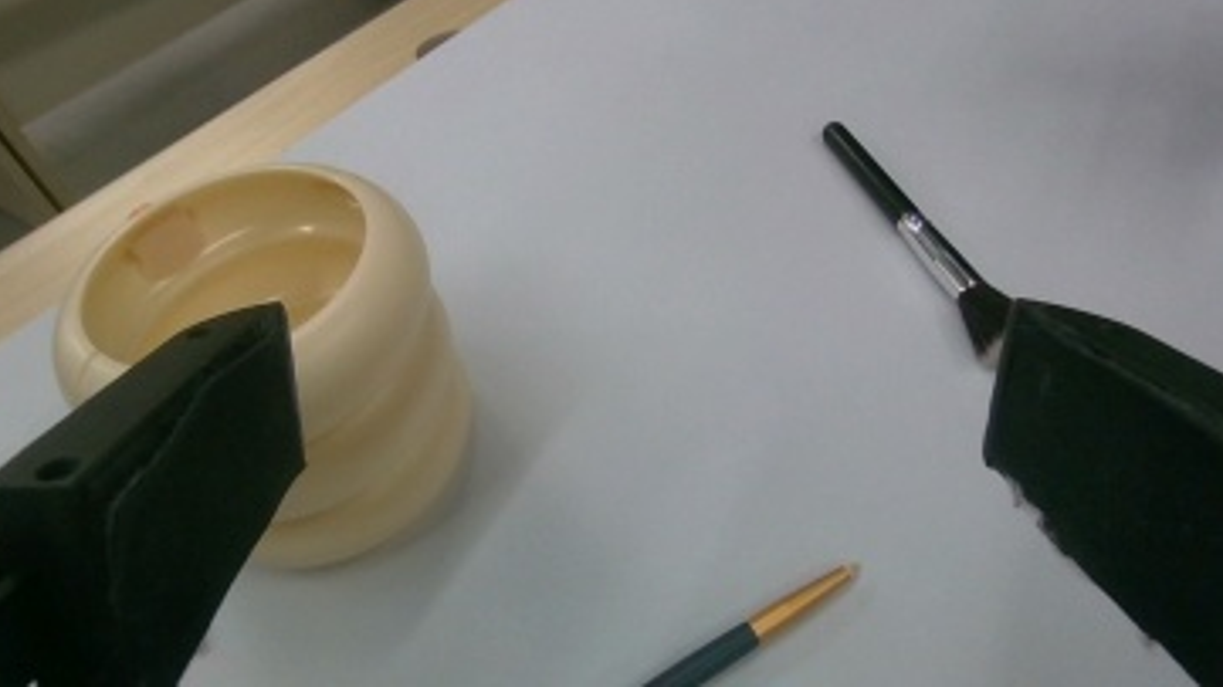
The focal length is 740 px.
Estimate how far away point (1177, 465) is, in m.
0.066
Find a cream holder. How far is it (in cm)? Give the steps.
Position in the image: (289, 235)
Edges: (136, 218), (445, 481)
Size in pixels = √((445 − 136)² + (481 − 218)²) = 406 px
Physical size ≈ 12.6 cm
Distance from the camera = focal length × physical size / size in pixels = 740 × 12.6 / 406 = 23.0 cm
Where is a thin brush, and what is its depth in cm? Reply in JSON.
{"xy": [980, 302], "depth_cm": 27.5}
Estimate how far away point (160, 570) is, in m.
0.064
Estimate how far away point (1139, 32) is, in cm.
40.6
